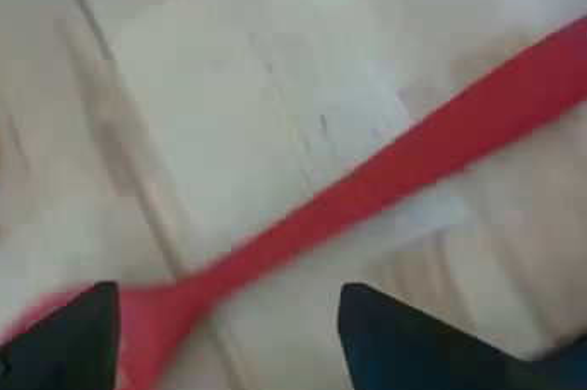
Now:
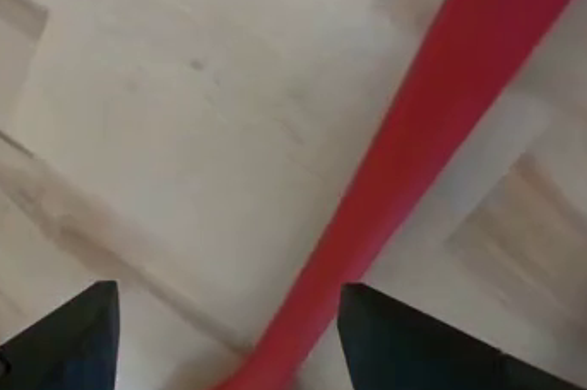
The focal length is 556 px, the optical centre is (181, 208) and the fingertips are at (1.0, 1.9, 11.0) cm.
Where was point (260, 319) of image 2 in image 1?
[204, 256]
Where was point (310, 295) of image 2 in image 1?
[254, 254]
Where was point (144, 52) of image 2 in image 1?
[239, 40]
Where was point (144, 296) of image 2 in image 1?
[132, 203]
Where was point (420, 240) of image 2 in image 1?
[350, 252]
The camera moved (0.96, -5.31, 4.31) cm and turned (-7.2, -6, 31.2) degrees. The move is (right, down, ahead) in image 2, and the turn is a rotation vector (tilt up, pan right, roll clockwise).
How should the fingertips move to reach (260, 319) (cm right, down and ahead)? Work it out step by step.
Match in image 1: (204, 256)
Lens distortion: small
With the camera's turn undone = (204, 256) rotated by (7.2, 6, -31.2) degrees = (263, 155)
Shift in y = 155 - 319 = -164 px
Pixels from centre = 155 - 208 = -53 px
Depth = (focal length * move down - pixels from centre * move ahead) / shift = (556 * (-5.31) - (-53) * 4.31) / (-164) = (-2952.36 - (-228.43)) / (-164) = -2723.93 / (-164) = 16.6 cm
Right of the camera = (x - centre x) * depth / focal length = (260 - 181) * 16.6 / 556 = 2.4 cm
Down from the camera = (y - centre y) * depth / focal length = (319 - 208) * 16.6 / 556 = 3.3 cm
Offset = (right, down, depth) - fingertips = (2.4, 3.3, 16.6) - (1.0, 1.9, 11.0) = (1.4, 1.4, 5.6) cm
Is that point where the fingertips would close? no
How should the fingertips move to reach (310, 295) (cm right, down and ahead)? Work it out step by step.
Match in image 1: (254, 254)
Lens distortion: small
With the camera's turn undone = (254, 254) rotated by (7.2, 6, -31.2) degrees = (307, 126)
Shift in y = 126 - 295 = -169 px
Pixels from centre = 126 - 208 = -82 px
Depth = (focal length * move down - pixels from centre * move ahead) / shift = (556 * (-5.31) - (-82) * 4.31) / (-169) = (-2952.36 - (-353.42)) / (-169) = -2598.94 / (-169) = 15.4 cm
Right of the camera = (x - centre x) * depth / focal length = (310 - 181) * 15.4 / 556 = 3.6 cm
Down from the camera = (y - centre y) * depth / focal length = (295 - 208) * 15.4 / 556 = 2.4 cm
Offset = (right, down, depth) - fingertips = (3.6, 2.4, 15.4) - (1.0, 1.9, 11.0) = (2.6, 0.5, 4.4) cm
Is that point where the fingertips would close? no
